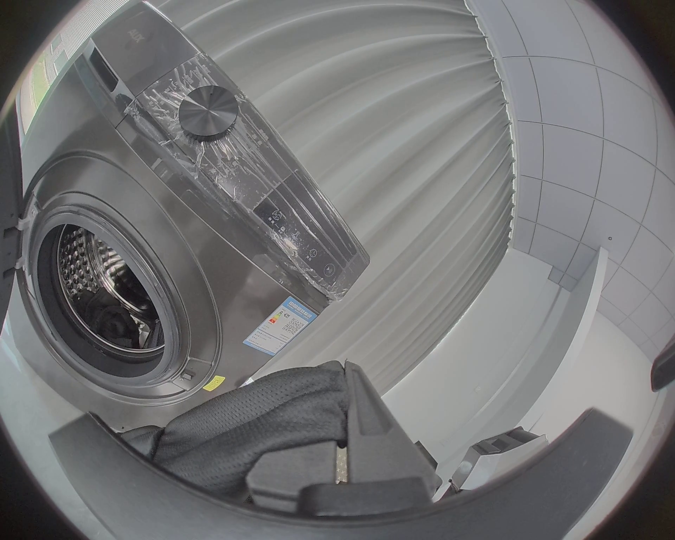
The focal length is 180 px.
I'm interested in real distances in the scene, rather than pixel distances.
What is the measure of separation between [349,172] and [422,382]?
7.730 feet

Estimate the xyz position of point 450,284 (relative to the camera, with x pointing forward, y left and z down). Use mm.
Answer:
(1386, -950, 129)

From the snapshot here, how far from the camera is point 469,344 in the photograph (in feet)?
5.99

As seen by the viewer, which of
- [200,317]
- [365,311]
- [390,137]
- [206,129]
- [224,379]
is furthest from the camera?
[365,311]

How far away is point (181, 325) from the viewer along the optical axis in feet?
0.68

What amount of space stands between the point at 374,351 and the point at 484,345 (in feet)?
5.19

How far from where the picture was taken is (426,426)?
157.3cm

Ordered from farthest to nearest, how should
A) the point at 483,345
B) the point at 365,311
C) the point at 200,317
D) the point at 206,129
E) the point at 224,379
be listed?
1. the point at 483,345
2. the point at 365,311
3. the point at 224,379
4. the point at 200,317
5. the point at 206,129

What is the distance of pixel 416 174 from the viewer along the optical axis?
767mm

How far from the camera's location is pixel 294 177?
196mm

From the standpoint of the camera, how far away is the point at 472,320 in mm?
1932

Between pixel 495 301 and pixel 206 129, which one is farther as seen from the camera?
pixel 495 301

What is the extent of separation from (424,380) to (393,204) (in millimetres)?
2140

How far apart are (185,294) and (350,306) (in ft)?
2.66

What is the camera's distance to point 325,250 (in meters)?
0.25

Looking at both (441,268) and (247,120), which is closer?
(247,120)

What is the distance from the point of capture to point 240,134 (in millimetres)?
149

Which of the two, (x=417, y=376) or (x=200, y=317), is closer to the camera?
(x=200, y=317)

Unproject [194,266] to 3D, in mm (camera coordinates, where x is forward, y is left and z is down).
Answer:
(185, 171, -4)

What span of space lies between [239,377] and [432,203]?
3.573 ft

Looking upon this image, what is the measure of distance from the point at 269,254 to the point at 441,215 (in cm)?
106.8

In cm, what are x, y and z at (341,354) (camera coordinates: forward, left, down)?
(112.0, -2.6, 55.5)

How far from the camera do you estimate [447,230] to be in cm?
104.9
